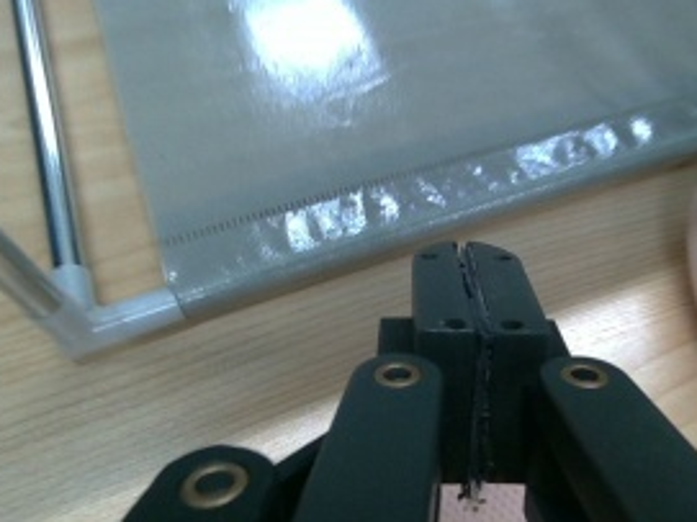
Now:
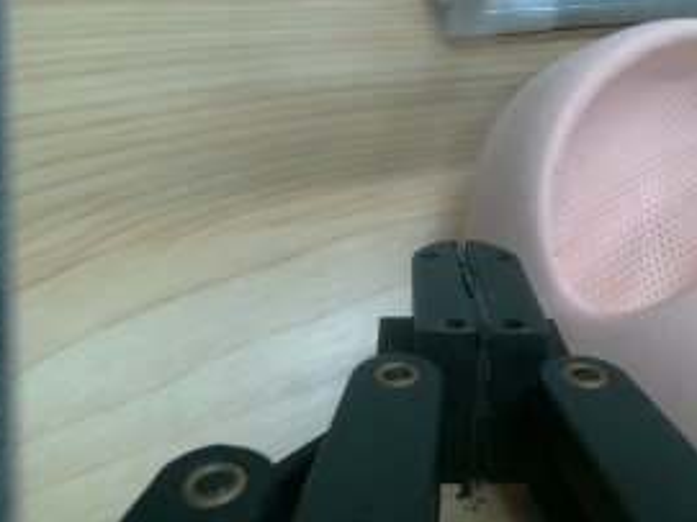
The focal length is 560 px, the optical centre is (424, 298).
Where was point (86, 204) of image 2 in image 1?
out of view
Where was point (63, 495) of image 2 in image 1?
out of view
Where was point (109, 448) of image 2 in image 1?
out of view
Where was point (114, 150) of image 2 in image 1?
out of view
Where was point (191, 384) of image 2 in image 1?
out of view
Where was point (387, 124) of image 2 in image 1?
out of view
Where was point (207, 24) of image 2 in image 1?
out of view
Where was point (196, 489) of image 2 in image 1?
on the gripper
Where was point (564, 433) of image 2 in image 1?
on the gripper
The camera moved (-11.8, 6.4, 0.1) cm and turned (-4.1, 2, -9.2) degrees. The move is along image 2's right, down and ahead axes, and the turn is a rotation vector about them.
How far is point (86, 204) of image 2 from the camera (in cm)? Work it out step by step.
Same point in image 1: out of view, so can't triangulate
Depth by eye ≈ 12.4 cm
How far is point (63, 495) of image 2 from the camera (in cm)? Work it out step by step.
Same point in image 1: out of view, so can't triangulate
Depth by eye ≈ 10.2 cm
